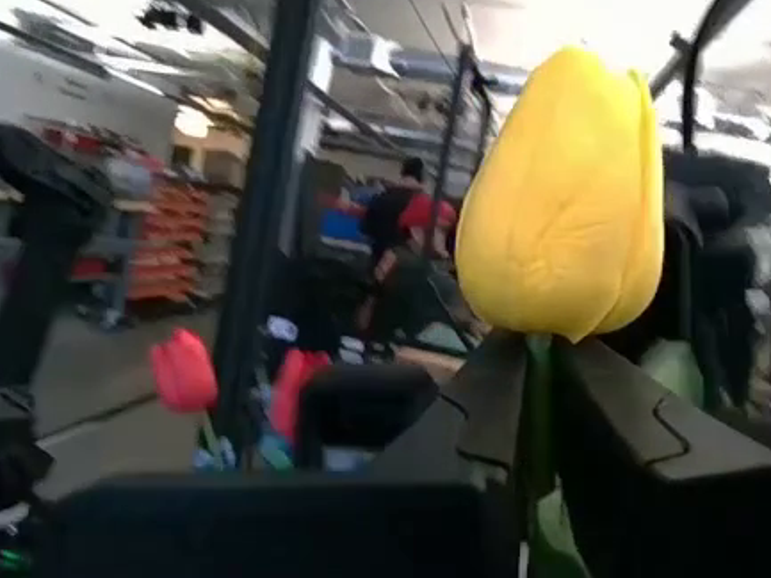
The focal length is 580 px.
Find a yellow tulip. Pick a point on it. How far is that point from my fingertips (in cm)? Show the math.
Where the fingertips would meet: pixel (525, 353), depth ≈ 10.9 cm
Yellow tulip: pixel (559, 256), depth ≈ 8.8 cm
Forward = object depth - fingertip depth = 8.8 - 10.9 = -2.1 cm
Right of the fingertips ≈ 0.3 cm
Down from the fingertips ≈ -1.8 cm
Distance = sqrt(forward^2 + right^2 + down^2) = sqrt((-2.1)^2 + 0.3^2 + (-1.8)^2) = 2.8 cm
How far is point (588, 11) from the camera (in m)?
3.802
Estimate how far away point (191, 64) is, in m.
4.781
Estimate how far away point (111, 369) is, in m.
3.564
